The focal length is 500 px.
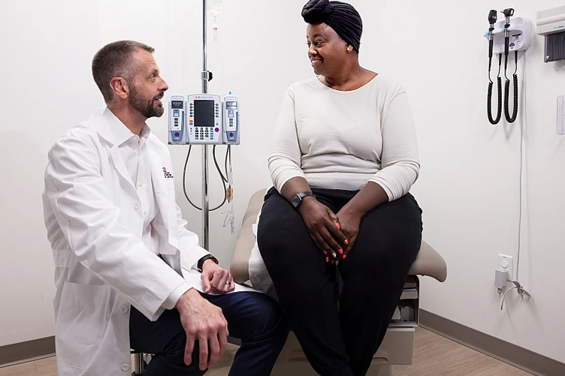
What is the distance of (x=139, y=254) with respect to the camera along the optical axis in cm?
116

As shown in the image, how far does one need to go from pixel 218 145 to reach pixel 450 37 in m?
1.32

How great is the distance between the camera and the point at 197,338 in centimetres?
115

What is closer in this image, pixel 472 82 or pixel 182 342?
pixel 182 342

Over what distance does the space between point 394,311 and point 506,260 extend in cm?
84

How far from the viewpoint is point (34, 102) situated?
220 cm

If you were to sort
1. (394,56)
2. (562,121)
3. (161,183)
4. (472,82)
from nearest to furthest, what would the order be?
1. (161,183)
2. (562,121)
3. (472,82)
4. (394,56)

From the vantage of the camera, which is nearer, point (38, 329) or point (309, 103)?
point (309, 103)

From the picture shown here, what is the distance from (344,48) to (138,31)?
1.21 m

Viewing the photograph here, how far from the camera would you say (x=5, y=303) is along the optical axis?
221cm

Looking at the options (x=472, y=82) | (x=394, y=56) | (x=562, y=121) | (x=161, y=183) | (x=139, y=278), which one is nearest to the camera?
(x=139, y=278)

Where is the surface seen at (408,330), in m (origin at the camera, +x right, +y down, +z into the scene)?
(0.40, 0.46, 1.62)

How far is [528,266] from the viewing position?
6.78ft

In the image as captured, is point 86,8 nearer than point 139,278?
No

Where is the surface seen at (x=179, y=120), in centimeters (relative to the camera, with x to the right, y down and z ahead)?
(-46, -30, 224)

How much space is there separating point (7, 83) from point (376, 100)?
5.10 ft

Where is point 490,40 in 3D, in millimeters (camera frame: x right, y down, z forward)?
(875, -620, 2085)

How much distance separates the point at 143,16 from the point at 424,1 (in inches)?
55.0

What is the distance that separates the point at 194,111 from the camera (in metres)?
2.24

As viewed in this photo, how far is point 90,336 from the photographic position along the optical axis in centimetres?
126

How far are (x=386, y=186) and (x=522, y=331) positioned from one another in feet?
3.55

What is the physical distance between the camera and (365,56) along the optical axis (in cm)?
291

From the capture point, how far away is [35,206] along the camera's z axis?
7.38ft
